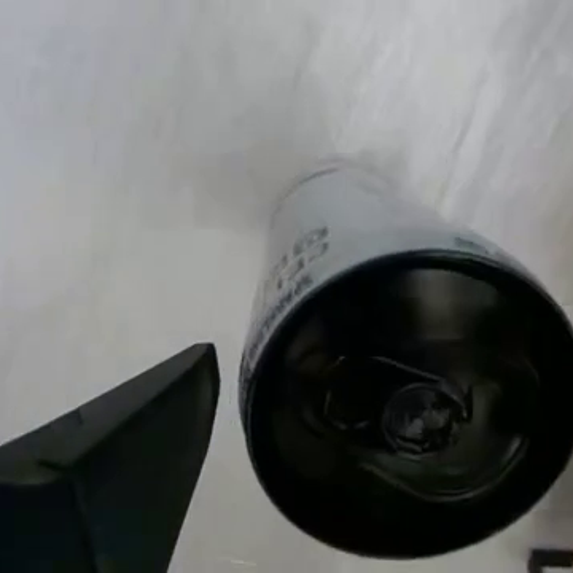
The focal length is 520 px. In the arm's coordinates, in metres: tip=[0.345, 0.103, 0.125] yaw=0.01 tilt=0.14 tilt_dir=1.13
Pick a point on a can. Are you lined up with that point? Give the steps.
Can: pixel (411, 379)
Going straight down, the gripper lands at: (391, 373)
Error right in the picture ≈ 0.000 m
Error up in the picture ≈ 0.008 m
Picture right, in the arm's axes = (cos(yaw), sin(yaw)) = (cos(0.01), sin(0.01)) = (1.000, 0.010)
Picture up, in the arm's axes = (-sin(yaw), cos(yaw)) = (-0.010, 1.000)
Move = error right × picture right + error up × picture up = 0.000 × (1.000, 0.010) + 0.008 × (-0.010, 1.000) = (0.000, 0.008) m
New position = tip + move = (0.345, 0.103) + (0.000, 0.008) = (0.345, 0.111) m
Distance to move = √(0.000² + 0.008²) = 0.008 m
Lined up (within 0.02 m)? 0.008 < 0.02, so yes
